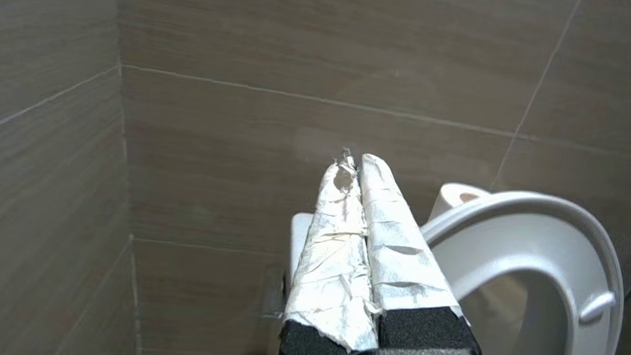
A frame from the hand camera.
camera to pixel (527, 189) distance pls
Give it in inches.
25.9 in

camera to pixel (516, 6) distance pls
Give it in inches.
20.5 in

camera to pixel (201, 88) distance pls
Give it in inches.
21.5 in

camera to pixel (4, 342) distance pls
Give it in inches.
14.0 in

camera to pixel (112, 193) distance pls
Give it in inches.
22.0 in

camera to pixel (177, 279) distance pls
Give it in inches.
28.4 in

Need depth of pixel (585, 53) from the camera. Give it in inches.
21.8 in

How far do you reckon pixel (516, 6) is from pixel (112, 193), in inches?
25.4 in

